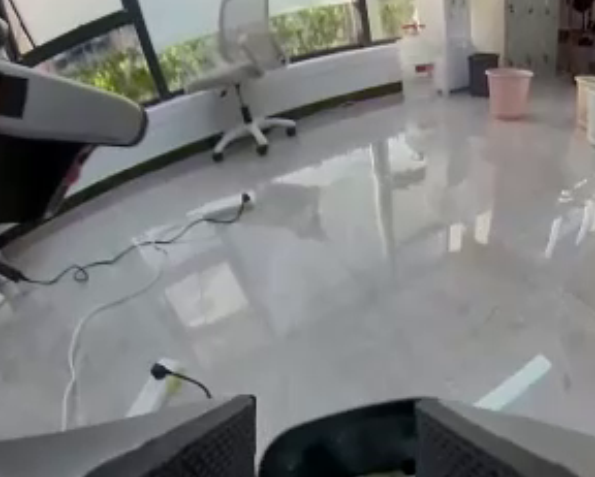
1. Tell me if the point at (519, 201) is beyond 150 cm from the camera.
nope
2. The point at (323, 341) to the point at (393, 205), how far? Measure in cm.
Close to 58.2 cm.
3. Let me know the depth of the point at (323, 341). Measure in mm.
Roughly 666 mm from the viewpoint.
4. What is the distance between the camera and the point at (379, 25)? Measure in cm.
I'd estimate 238.5 cm.
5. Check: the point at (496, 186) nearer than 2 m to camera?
yep
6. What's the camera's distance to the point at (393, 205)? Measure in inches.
41.1 in.
